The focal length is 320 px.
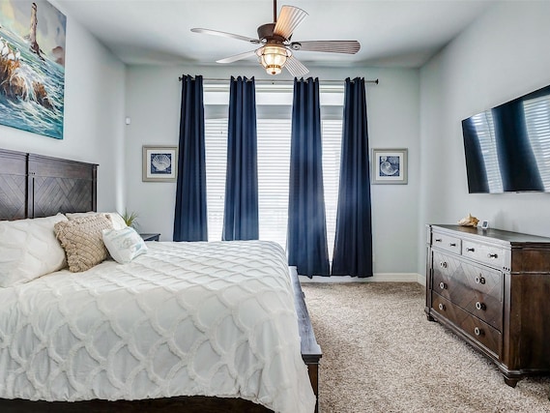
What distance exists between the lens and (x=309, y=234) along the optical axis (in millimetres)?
4400

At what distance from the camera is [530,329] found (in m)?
2.05

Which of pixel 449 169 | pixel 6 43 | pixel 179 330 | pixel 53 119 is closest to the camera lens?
pixel 179 330

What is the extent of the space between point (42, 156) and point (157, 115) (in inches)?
79.2

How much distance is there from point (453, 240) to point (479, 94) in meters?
1.63

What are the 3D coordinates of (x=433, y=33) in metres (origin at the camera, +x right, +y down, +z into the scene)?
(1.79, -1.95, 3.58)

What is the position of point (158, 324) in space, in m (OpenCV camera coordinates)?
(-0.53, 0.53, 1.47)

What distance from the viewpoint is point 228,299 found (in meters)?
1.52

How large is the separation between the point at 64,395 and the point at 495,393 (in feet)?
7.89

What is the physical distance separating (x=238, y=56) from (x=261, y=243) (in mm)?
1670

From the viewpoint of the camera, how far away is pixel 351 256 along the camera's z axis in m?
4.43

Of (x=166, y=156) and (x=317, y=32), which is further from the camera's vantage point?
(x=166, y=156)

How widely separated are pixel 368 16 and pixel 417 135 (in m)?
1.90

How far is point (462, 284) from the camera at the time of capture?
2.60m

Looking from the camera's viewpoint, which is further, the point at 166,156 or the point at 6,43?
the point at 166,156

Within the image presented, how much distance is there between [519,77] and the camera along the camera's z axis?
2.70 m

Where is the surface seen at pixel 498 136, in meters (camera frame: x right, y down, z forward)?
(1.94, -0.60, 2.73)

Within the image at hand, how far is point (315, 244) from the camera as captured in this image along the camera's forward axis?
4416mm

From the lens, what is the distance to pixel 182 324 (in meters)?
1.48

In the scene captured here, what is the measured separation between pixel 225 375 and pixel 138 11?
346 cm

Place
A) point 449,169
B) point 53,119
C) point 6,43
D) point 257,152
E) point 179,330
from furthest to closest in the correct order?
1. point 257,152
2. point 449,169
3. point 53,119
4. point 6,43
5. point 179,330

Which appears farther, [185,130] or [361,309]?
[185,130]

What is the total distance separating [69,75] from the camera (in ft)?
11.0
